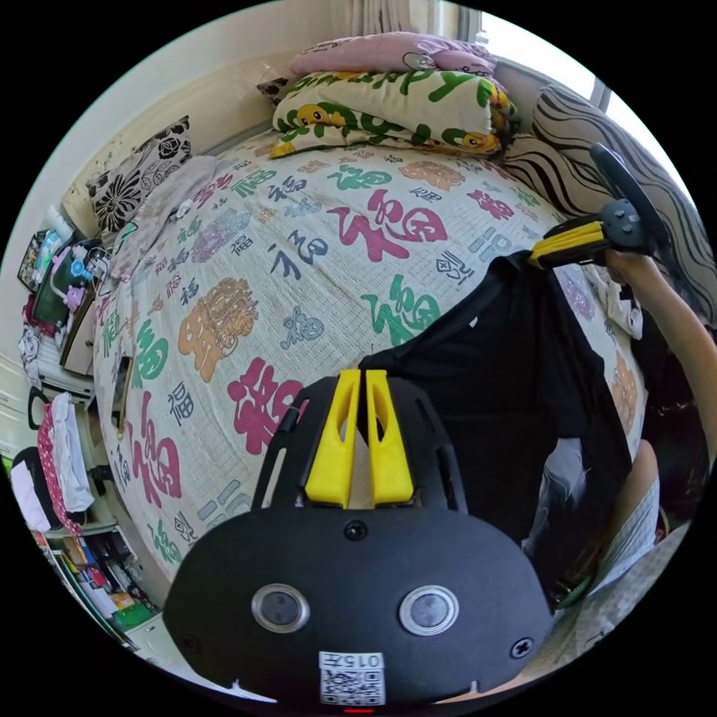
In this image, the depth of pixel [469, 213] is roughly 428 mm.
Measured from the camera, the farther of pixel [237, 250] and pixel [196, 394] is pixel [237, 250].
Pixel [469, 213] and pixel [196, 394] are 783 mm apart.
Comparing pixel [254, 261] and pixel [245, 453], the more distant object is pixel [254, 261].
